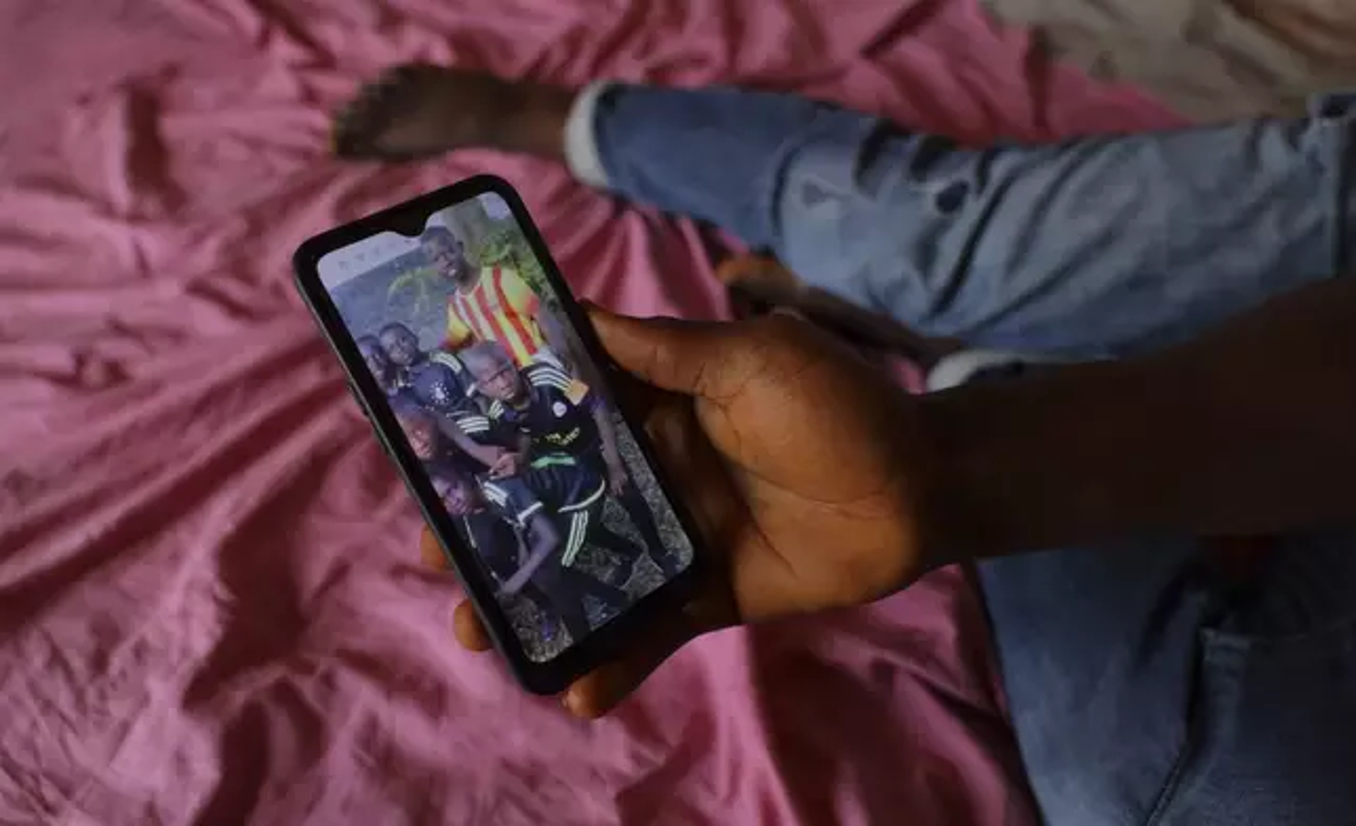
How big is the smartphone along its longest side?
Approximately 152 mm.
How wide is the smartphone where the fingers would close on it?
Around 73 mm, I'd say.
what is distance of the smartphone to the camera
Close to 648 mm.
